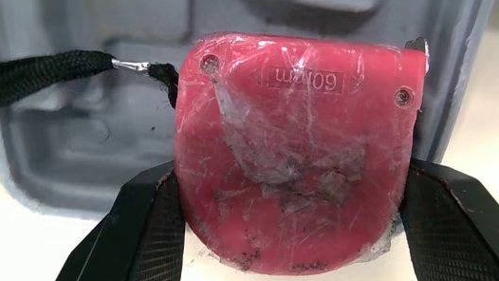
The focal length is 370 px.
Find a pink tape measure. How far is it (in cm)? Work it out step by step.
Position in the image: (301, 147)
Opposite edges: (284, 274), (305, 39)
Size in pixels = √((305 − 284)² + (274 − 39)²) = 236 px
True size ≈ 5.6 cm
Depth = focal length × true size ÷ size in pixels = 370 × 5.6 ÷ 236 = 8.8 cm
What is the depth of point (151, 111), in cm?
10.4
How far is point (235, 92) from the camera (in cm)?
8.2
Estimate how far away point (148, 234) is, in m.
0.067
